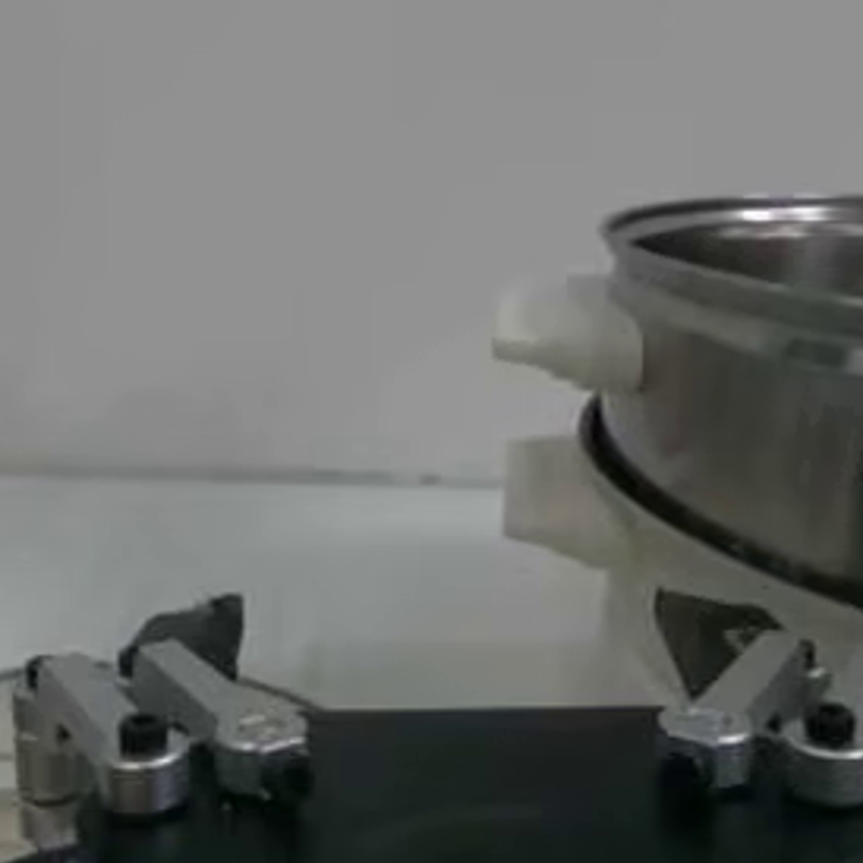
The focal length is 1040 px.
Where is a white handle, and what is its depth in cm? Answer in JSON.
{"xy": [568, 332], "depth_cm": 32.1}
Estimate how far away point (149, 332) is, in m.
0.716
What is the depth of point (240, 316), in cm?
70.8
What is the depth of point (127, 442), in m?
0.738
